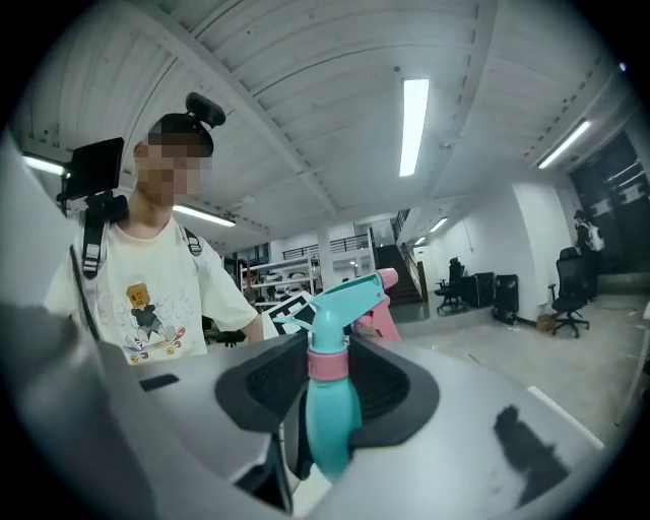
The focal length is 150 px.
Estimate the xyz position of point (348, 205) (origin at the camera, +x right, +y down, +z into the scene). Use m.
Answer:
(0.460, -1.232, 3.319)

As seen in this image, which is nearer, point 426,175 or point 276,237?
point 426,175

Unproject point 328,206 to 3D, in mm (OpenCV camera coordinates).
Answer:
(4, -1082, 2985)

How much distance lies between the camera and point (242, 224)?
3200 mm

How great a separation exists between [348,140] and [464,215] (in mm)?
3799

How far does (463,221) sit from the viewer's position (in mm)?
3350

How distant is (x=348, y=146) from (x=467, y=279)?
12.483ft

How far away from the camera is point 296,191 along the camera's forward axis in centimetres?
255.8

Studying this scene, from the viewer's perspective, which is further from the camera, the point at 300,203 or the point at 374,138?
the point at 300,203

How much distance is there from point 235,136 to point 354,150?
1.487 metres

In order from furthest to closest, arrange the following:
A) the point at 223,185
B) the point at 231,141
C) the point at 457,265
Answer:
the point at 457,265
the point at 223,185
the point at 231,141

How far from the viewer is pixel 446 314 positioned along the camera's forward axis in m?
2.758

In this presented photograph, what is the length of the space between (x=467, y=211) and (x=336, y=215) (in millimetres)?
3461

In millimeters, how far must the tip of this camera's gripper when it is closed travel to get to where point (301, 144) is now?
2126

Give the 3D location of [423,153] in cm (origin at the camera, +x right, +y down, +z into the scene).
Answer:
(141.4, -159.6, 180.6)

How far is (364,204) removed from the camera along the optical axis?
3.338 meters

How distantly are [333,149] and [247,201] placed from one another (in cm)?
180.9

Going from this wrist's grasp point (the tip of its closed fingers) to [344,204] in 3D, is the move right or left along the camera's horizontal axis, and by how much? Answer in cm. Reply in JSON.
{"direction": "right", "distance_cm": 37.1}

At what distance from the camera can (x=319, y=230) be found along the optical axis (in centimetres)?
375.1

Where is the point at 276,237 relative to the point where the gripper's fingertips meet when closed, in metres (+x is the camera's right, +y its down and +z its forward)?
(-1.386, -0.682, 3.888)

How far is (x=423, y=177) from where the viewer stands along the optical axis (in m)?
2.381

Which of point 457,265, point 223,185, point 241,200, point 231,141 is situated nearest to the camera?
point 231,141

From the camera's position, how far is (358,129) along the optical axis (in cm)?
144.5

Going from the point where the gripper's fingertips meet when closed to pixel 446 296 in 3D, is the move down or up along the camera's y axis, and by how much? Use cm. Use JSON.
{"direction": "down", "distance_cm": 84.0}

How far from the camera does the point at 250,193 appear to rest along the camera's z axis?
236.3 cm

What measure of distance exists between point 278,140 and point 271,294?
324.3cm
